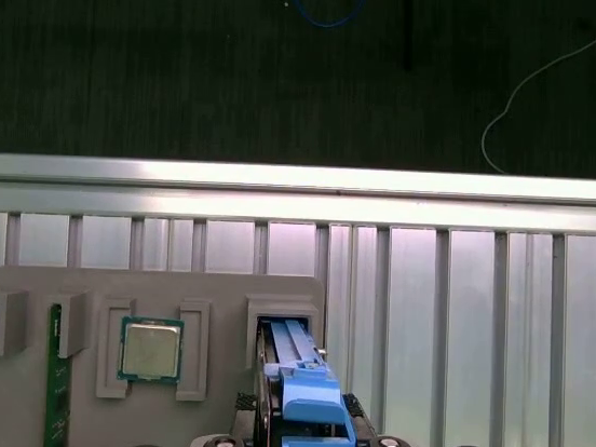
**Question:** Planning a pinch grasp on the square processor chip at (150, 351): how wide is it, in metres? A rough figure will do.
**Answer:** 0.04 metres

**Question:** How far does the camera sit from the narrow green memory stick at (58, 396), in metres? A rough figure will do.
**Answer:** 0.24 metres

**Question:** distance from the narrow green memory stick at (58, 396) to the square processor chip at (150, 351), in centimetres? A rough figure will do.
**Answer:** 6 centimetres

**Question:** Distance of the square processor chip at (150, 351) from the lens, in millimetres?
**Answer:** 249 millimetres

